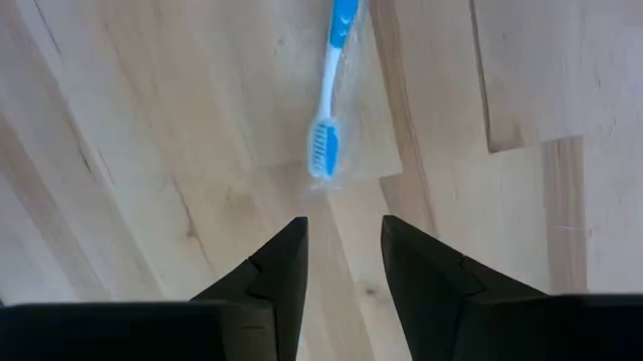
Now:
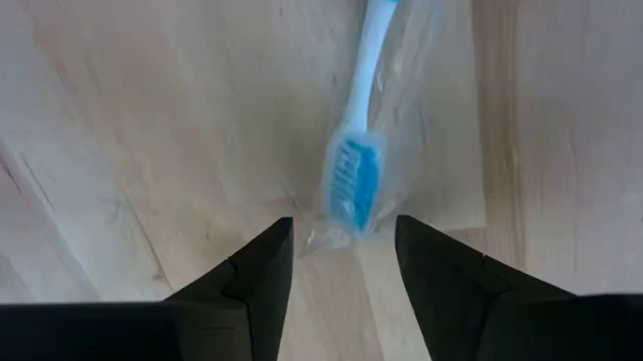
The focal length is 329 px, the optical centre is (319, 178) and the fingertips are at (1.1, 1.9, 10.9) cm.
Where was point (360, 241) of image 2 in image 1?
[329, 189]
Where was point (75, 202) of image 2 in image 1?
[133, 180]
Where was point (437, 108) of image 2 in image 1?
[366, 100]
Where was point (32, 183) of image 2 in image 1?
[103, 169]
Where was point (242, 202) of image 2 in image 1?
[252, 170]
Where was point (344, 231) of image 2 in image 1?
[319, 184]
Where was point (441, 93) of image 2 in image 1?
[368, 92]
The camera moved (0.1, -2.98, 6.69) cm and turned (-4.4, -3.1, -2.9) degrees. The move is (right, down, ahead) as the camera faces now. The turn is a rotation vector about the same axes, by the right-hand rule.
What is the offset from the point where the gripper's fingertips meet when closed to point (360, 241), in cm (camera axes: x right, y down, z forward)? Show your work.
Same point in image 1: (329, 189)
Lens distortion: small
With the camera's turn undone = (329, 189) rotated by (4.4, 3.1, 2.9) degrees = (347, 165)
Disparity in y = 165 − 241 = -76 px
Pixels from centre = 165 − 178 = -13 px
Depth = (focal length × move down − pixels from centre × move ahead) ÷ disparity = (329 × (-2.98) − (-13) × 6.69) ÷ (-76) = (-980.42 − (-86.97)) ÷ (-76) = -893.45 ÷ (-76) = 11.8 cm
Right of the camera = (x − centre x) × depth ÷ focal length = (360 − 319) × 11.8 ÷ 329 = 1.5 cm
Down from the camera = (y − centre y) × depth ÷ focal length = (241 − 178) × 11.8 ÷ 329 = 2.3 cm
Offset = (right, down, depth) − fingertips = (1.5, 2.3, 11.8) − (1.1, 1.9, 10.9) = (0.4, 0.4, 0.9) cm
If I closed now, would that point be between the fingertips? maybe
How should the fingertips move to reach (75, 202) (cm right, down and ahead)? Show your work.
Same point in image 1: (133, 180)
Lens distortion: small
With the camera's turn undone = (133, 180) rotated by (4.4, 3.1, 2.9) degrees = (156, 146)
Disparity in x = 156 − 75 = 81 px
Pixels from centre = 156 − 319 = -163 px
Depth = (focal length × move right − pixels from centre × move ahead) ÷ disparity = (329 × 0.1 − (-163) × 6.69) ÷ 81 = (32.9 − (-1090.47)) ÷ 81 = 1123.37 ÷ 81 = 13.9 cm
Right of the camera ≈ -10.5 cm
Down from the camera ≈ 1.0 cm
Offset = (right, down, depth) − fingertips = (-10.5, 1.0, 13.9) − (1.1, 1.9, 10.9) = (-11.6, -0.9, 3.0) cm
If I closed now, would that point be between the fingertips? no
